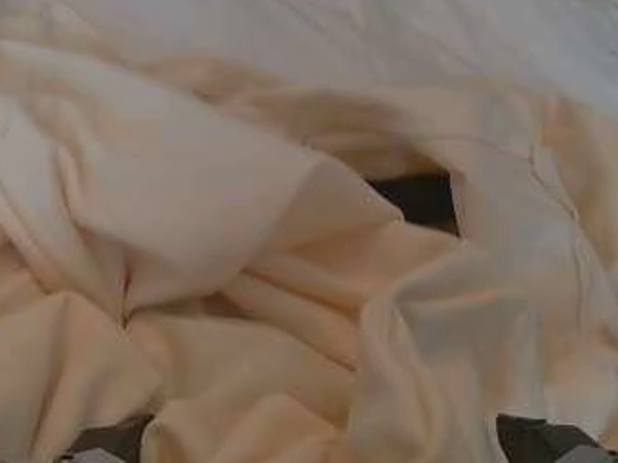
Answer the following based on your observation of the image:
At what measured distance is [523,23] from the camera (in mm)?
643

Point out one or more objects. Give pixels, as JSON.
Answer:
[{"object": "hanger", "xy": [418, 201]}]

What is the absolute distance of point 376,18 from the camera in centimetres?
49.8

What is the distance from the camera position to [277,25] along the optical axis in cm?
42.2

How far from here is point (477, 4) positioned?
2.011ft

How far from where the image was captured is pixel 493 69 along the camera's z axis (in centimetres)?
55.5

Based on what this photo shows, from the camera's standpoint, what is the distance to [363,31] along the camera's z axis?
475mm

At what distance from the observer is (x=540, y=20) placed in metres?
0.670

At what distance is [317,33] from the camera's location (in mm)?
442
